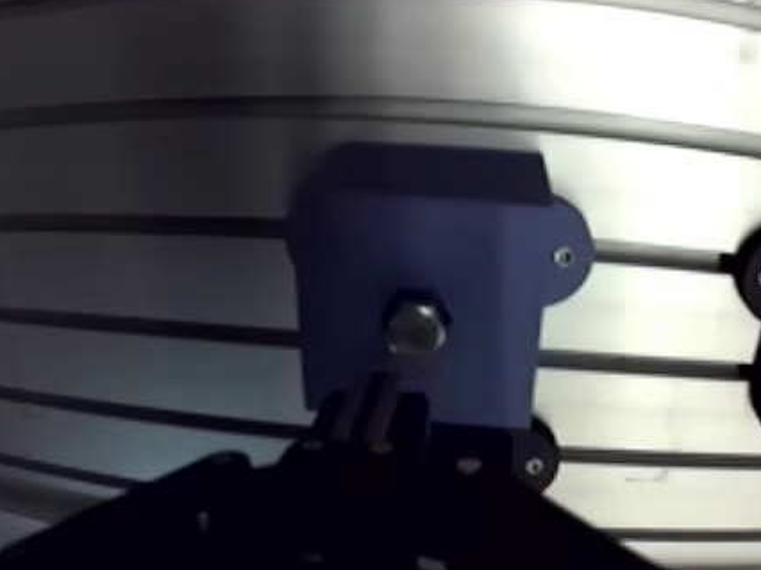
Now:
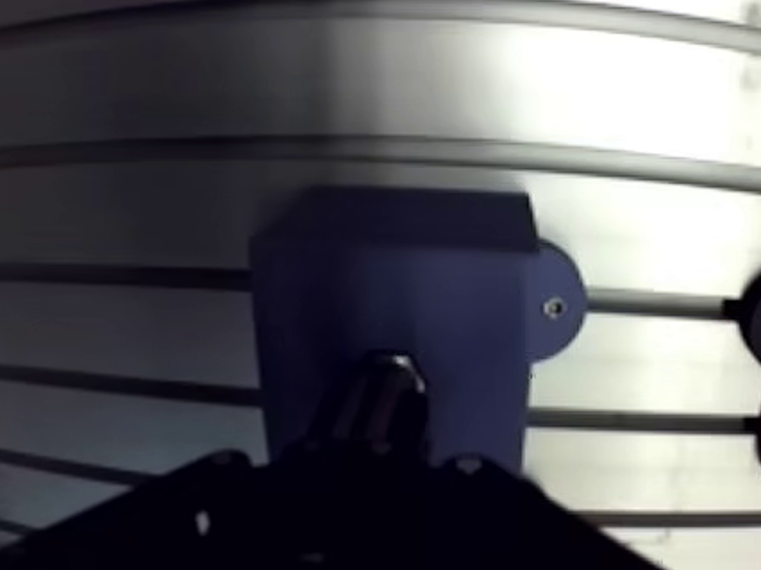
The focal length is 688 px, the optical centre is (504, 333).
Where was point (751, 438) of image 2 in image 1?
[744, 384]
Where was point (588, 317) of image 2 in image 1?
[595, 266]
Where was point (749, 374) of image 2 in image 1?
[743, 324]
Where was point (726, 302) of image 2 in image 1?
[722, 257]
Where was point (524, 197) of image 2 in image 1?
[538, 156]
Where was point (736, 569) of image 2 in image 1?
[730, 509]
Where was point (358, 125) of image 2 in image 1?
[386, 88]
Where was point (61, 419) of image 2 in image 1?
[97, 361]
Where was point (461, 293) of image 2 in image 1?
[481, 242]
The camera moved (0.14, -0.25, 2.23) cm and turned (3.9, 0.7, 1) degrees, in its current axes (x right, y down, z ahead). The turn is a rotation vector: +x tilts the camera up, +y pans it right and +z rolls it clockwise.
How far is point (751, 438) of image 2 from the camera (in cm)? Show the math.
Match in image 1: (744, 384)
Lens distortion: too large to triangulate
Depth by eye ≈ 27.2 cm
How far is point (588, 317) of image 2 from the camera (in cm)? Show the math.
Match in image 1: (595, 266)
Lens distortion: small
With the camera's turn undone = (595, 266) rotated by (-3.9, -0.7, -1) degrees = (585, 312)
Parallax in y = 312 - 317 = -5 px, too small to triangulate
Depth by eye ≈ 24.9 cm
